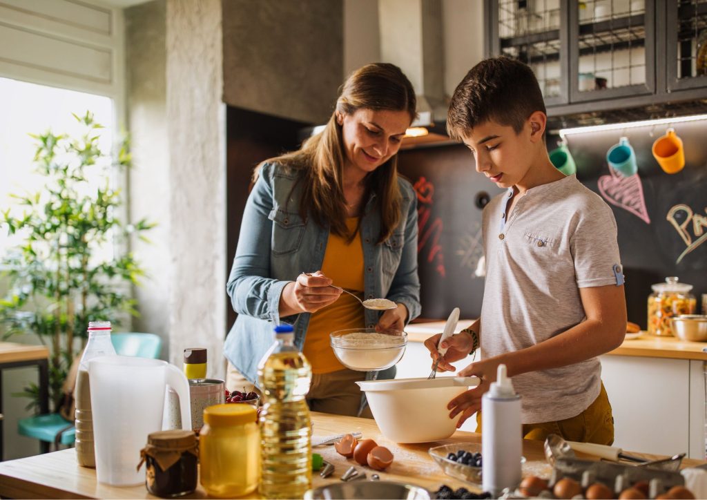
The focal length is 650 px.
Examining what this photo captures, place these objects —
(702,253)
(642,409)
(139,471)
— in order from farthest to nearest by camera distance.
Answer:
(702,253) → (642,409) → (139,471)

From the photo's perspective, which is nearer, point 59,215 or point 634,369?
point 634,369

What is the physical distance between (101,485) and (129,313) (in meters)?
3.26

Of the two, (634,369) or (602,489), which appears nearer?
(602,489)

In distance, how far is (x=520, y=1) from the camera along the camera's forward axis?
3.02 metres

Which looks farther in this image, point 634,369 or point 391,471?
point 634,369

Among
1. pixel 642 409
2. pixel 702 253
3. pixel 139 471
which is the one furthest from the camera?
pixel 702 253

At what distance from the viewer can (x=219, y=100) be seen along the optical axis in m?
3.31

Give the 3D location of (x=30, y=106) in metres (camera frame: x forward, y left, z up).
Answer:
(3.81, 1.89, 0.84)

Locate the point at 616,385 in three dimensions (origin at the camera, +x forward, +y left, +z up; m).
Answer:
(2.48, -1.00, -0.51)

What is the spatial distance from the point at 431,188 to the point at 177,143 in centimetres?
140

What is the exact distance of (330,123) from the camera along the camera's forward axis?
1783mm

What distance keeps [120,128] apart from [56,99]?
1.31ft

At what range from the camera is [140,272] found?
3.80 metres

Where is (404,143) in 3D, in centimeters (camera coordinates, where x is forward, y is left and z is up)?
(340, -27, 55)

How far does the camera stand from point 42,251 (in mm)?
3654

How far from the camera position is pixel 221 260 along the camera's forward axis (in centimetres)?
332

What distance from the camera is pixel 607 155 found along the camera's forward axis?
3.05 meters

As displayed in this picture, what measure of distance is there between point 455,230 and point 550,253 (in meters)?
2.18

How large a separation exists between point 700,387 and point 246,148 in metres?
2.36

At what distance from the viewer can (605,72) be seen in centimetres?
296

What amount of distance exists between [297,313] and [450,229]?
6.63 ft

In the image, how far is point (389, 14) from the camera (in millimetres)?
3465
